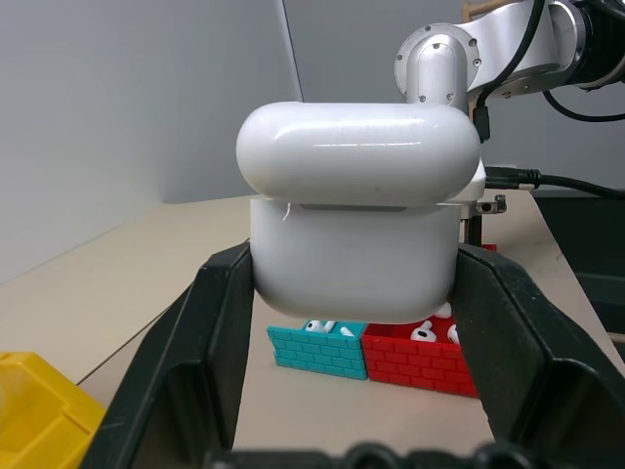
camera depth of the point at (213, 323) (millimeters) = 64
the point at (345, 256) compared to the point at (278, 348), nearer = point at (345, 256)
camera proximity the point at (372, 393) vs the point at (555, 411) = point at (555, 411)
depth at the point at (353, 226) (millimeters) = 85
sensor-to-point at (309, 274) distance (millimeters) = 88
point-to-point distance the point at (555, 411)–the point at (213, 323) (millimeters) = 58
